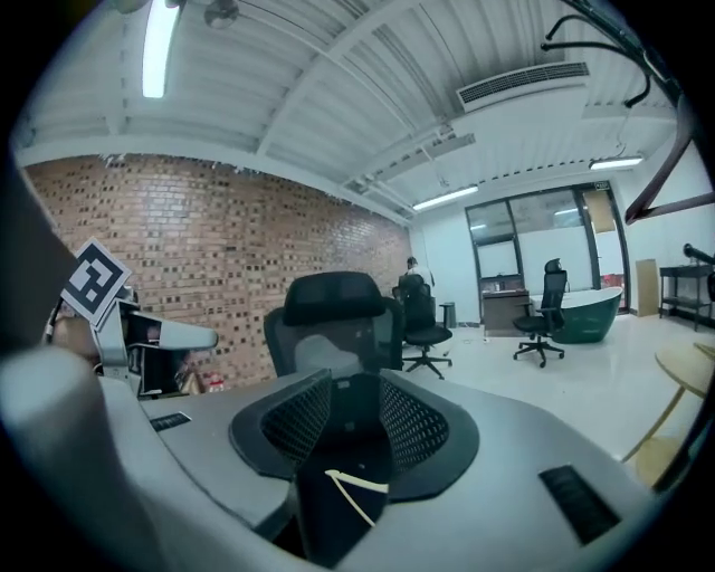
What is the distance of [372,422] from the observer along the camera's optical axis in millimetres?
689

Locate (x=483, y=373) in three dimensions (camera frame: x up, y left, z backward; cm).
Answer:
(-130.3, -189.1, -196.0)

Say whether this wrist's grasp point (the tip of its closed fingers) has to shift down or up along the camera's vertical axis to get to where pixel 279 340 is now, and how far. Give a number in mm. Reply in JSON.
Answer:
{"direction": "down", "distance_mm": 183}

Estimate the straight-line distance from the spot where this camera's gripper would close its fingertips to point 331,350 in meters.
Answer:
0.638

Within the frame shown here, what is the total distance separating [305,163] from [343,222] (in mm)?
1392

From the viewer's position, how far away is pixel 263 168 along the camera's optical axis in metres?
2.136

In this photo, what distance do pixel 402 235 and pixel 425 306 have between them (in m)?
3.148

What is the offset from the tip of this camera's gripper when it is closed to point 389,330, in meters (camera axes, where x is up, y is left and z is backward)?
(-0.154, -0.171, -0.636)

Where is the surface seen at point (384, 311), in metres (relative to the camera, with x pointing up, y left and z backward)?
(-0.118, -0.139, -0.728)

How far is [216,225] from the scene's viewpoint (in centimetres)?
169.5

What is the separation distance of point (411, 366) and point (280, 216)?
302.2 cm

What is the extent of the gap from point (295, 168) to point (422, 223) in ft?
14.275

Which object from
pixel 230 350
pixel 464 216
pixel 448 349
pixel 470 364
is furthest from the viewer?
pixel 464 216

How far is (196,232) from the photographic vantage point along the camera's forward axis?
153.0 cm

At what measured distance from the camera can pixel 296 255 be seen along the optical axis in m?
2.445

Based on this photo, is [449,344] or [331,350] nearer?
[331,350]

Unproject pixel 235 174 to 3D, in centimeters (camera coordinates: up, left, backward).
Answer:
(151.5, 162.8, -186.7)

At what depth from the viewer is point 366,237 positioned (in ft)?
12.478

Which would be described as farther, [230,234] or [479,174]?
[479,174]

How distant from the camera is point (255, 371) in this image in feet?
5.973

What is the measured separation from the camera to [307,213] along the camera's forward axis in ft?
8.815

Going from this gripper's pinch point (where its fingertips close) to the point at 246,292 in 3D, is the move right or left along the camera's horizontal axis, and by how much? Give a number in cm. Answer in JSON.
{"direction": "left", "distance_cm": 127.4}

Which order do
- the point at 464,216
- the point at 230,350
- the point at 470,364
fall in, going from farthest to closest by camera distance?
the point at 464,216, the point at 470,364, the point at 230,350

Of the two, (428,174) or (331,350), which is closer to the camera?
(331,350)

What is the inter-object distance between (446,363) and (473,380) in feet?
2.156

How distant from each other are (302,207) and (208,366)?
259.3 cm

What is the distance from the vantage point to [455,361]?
253.5 cm
